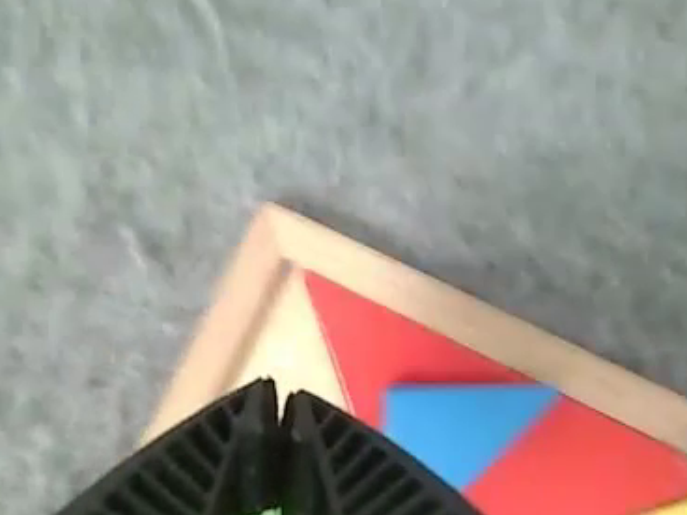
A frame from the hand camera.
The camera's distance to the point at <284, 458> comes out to 12.4 cm.
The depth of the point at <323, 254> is 17.7 cm.
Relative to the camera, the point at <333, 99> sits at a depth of 18.7 cm.
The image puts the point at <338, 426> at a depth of 12.0 cm.
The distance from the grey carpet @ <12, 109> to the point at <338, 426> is 11.9 cm.
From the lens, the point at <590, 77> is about 18.2 cm away.
